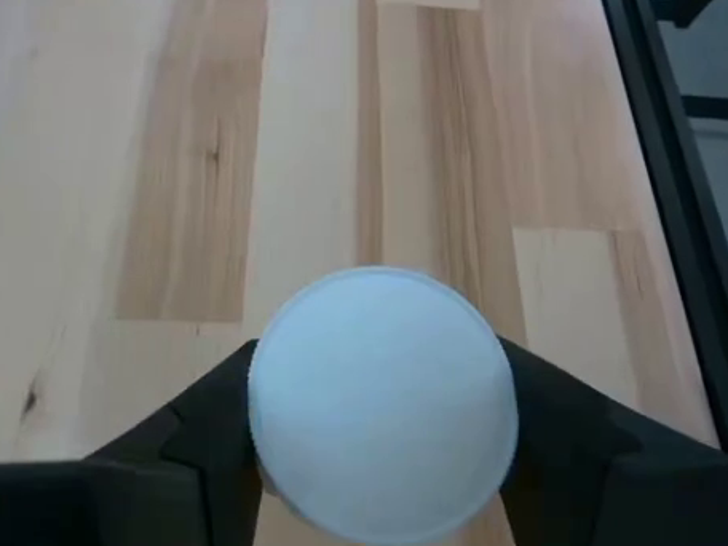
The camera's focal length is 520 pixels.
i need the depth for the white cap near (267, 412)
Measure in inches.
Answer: About 3.1 in from the camera.
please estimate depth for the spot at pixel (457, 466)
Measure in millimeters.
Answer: It's roughly 79 mm from the lens.
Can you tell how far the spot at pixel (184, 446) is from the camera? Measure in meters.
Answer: I'd estimate 0.061 m.
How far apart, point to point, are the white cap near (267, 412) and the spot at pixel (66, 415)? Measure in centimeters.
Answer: approx 8.8 cm
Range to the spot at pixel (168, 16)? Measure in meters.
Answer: It's roughly 0.195 m from the lens.
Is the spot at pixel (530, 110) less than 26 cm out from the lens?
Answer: Yes.
